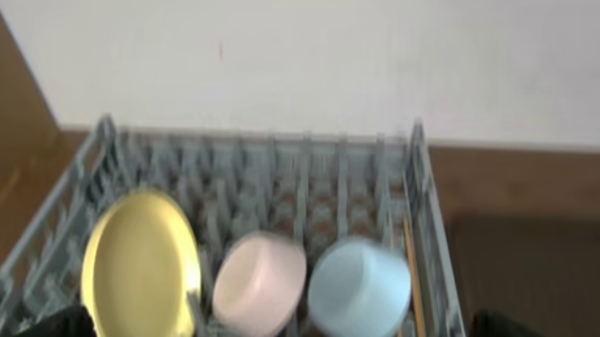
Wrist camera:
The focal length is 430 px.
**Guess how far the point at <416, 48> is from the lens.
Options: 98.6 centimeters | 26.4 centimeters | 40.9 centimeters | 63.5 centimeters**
63.5 centimeters

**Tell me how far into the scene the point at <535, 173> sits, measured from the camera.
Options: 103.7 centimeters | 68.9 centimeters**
68.9 centimeters

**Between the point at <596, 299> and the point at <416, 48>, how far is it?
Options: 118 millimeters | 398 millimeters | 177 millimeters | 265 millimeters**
398 millimeters

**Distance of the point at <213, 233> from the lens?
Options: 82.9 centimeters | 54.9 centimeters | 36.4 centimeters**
54.9 centimeters

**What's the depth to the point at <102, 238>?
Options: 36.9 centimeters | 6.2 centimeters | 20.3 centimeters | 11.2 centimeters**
36.9 centimeters

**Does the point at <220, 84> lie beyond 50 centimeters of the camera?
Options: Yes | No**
Yes

